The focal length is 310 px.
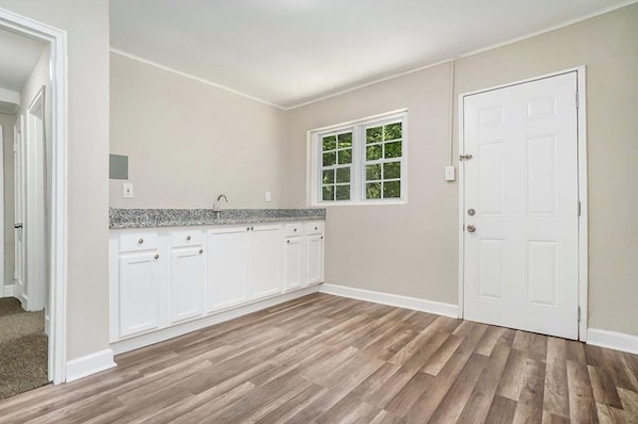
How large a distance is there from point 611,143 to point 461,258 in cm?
138

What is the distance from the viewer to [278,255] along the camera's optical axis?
3330 millimetres

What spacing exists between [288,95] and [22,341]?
3456 millimetres

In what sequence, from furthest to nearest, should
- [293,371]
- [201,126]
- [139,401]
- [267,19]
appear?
[201,126] > [267,19] > [293,371] > [139,401]

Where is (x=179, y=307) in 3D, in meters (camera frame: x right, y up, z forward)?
(-1.10, -0.75, 2.43)

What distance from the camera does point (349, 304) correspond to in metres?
3.43

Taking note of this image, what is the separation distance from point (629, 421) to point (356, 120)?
125 inches

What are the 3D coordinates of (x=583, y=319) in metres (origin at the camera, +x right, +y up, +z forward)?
(1.99, -0.81, 2.38)

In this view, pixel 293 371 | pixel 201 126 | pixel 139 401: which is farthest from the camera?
pixel 201 126

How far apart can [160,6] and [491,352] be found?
3399 millimetres

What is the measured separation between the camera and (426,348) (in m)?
2.28

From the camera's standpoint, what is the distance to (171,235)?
237 cm

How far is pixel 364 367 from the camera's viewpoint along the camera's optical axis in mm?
2008

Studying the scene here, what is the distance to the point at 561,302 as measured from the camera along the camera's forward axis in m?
2.47

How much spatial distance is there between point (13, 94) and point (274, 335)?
158 inches

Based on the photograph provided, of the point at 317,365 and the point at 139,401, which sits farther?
the point at 317,365

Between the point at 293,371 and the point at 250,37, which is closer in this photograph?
the point at 293,371

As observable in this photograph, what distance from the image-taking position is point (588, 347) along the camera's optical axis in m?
2.29

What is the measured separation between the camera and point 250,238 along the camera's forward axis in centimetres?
301

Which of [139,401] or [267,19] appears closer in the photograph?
[139,401]

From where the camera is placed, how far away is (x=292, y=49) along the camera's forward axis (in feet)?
9.12

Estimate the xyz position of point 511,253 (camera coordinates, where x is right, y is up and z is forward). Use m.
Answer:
(1.65, -0.35, 2.69)

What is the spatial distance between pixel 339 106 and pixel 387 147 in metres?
0.84
